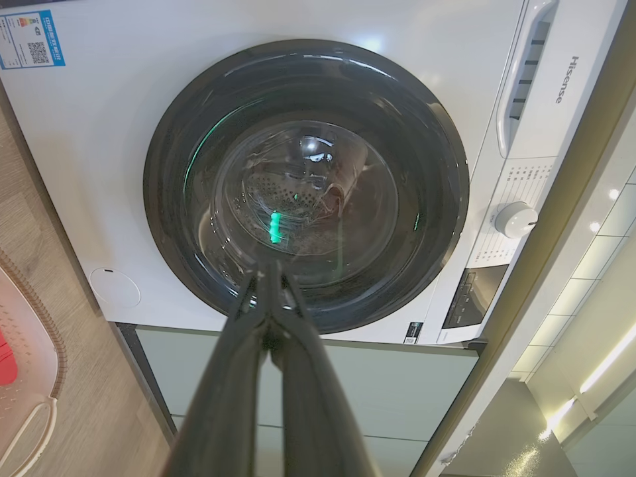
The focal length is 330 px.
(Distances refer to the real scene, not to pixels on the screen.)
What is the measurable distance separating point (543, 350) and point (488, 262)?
4.422 feet

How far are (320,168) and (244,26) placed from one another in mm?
210

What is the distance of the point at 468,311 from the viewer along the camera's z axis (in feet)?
2.098

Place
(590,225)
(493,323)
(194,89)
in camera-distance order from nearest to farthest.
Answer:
(194,89) → (590,225) → (493,323)

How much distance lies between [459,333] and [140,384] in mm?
881

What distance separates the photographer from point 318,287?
1.939 ft

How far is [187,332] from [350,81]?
61.7 cm

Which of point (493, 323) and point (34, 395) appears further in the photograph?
point (493, 323)

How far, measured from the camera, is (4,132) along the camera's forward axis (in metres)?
0.440

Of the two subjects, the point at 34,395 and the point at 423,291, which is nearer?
the point at 34,395

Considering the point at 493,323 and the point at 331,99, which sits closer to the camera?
the point at 331,99

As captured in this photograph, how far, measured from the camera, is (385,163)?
18.34 inches

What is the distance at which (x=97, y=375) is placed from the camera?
0.710 m

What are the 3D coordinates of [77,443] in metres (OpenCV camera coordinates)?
(-0.524, 0.453, 0.645)

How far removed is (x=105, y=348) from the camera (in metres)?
0.739

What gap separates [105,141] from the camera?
44.7 centimetres

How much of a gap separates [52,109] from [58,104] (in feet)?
0.055

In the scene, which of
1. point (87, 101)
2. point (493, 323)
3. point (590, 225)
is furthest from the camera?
point (493, 323)

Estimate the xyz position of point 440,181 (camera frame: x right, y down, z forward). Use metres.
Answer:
(0.162, -0.076, 0.456)

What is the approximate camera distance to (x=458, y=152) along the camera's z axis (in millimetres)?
422

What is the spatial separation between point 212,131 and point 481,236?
1.426ft

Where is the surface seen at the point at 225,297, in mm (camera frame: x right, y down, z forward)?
(-165, 107, 569)

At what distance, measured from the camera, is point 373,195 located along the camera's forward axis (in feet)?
1.664
